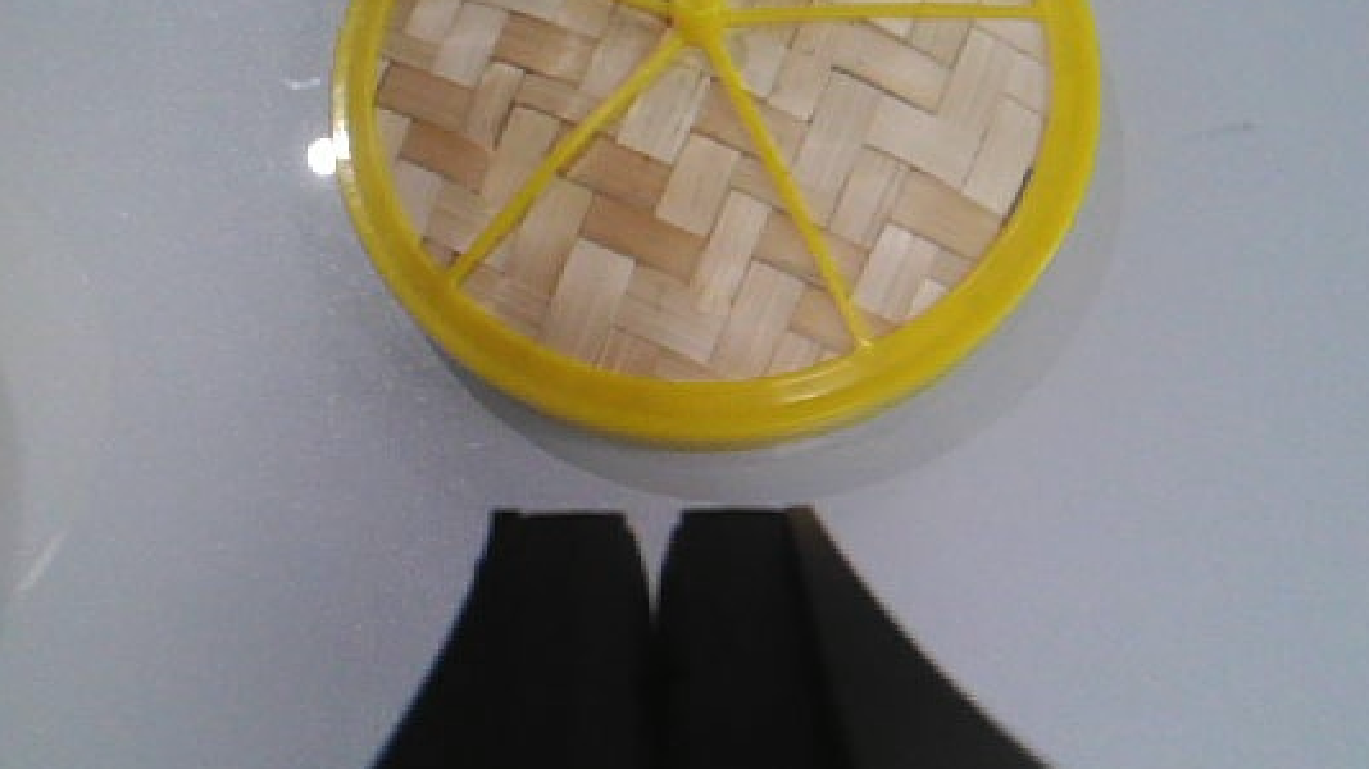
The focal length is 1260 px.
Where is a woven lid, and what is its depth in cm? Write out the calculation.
Position in the image: (719, 70)
Edge pixels: (337, 103), (1095, 103)
Apparent size = 1095 - 337 = 758 px
Real size ≈ 22.0 cm
Distance from the camera = focal length · real size / apparent size = 1260 · 22.0 / 758 = 36.6 cm
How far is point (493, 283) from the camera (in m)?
0.348
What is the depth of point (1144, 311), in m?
0.354
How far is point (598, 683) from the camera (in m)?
0.088
